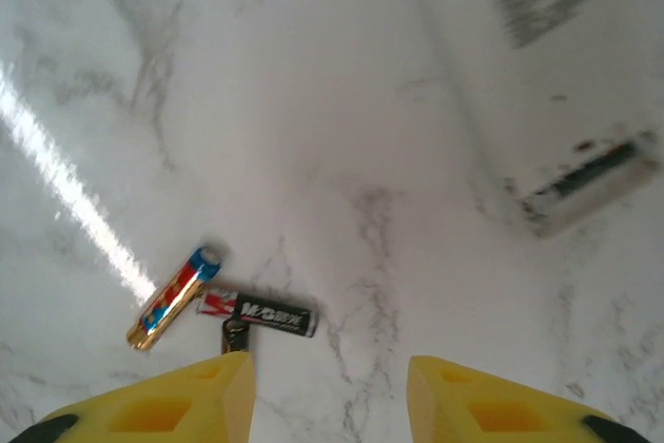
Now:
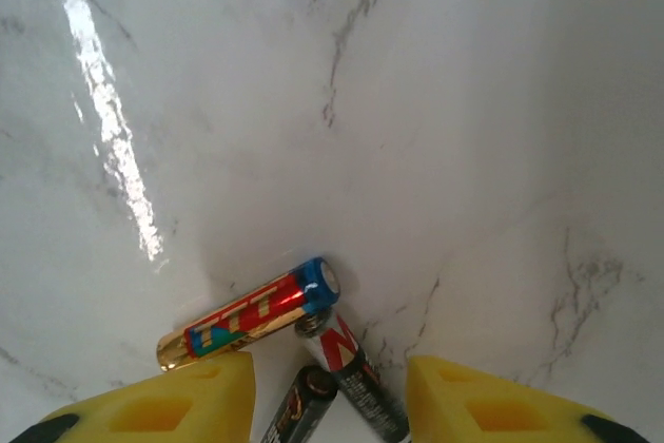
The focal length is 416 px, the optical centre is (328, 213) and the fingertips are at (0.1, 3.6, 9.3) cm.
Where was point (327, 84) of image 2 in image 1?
[160, 148]
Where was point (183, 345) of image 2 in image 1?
[141, 328]
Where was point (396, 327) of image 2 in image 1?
[271, 274]
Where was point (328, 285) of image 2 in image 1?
[210, 262]
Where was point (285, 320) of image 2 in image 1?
[190, 293]
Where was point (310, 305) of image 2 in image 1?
[202, 276]
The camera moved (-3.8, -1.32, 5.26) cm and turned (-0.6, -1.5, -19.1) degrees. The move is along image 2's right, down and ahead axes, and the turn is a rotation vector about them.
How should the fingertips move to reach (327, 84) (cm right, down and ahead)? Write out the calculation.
In image 1: (160, 148)
Lens distortion: small
Without the rotation = (160, 148) rotated by (0.6, 1.5, 19.1) degrees = (203, 95)
Shift in x = 203 − 327 = -124 px
Pixels from centre = 203 − 328 = -125 px
Depth = (focal length × move right − pixels from centre × move ahead) / shift = (416 × (-3.8) − (-125) × 5.26) / (-124) = (-1580.8 − (-657.5)) / (-124) = -923.3 / (-124) = 7.4 cm
Right of the camera = (x − centre x) × depth / focal length = (327 − 328) × 7.4 / 416 = 0.0 cm
Down from the camera = (y − centre y) × depth / focal length = (84 − 213) × 7.4 / 416 = -2.3 cm
From the fingertips = (right, down, depth) − fingertips = (0.0, -2.3, 7.4) − (0.1, 3.6, 9.3) = (-0.1, -5.9, -1.9) cm
Between the fingers? no
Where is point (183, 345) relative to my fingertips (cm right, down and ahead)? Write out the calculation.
In image 1: (141, 328)
Lens distortion: small
Without the rotation = (141, 328) rotated by (0.6, 1.5, 19.1) degrees = (128, 257)
Shift in y = 257 − 345 = -88 px
Pixels from centre = 257 − 213 = 44 px
Depth = (focal length × move down − pixels from centre × move ahead) / shift = (416 × (-1.32) − 44 × 5.26) / (-88) = (-549.12 − 231.44) / (-88) = -780.56 / (-88) = 8.9 cm
Right of the camera = (x − centre x) × depth / focal length = (183 − 328) × 8.9 / 416 = -3.1 cm
Down from the camera = (y − centre y) × depth / focal length = (345 − 213) × 8.9 / 416 = 2.8 cm
From the fingertips = (right, down, depth) − fingertips = (-3.1, 2.8, 8.9) − (0.1, 3.6, 9.3) = (-3.2, -0.8, -0.4) cm
Between the fingers? maybe
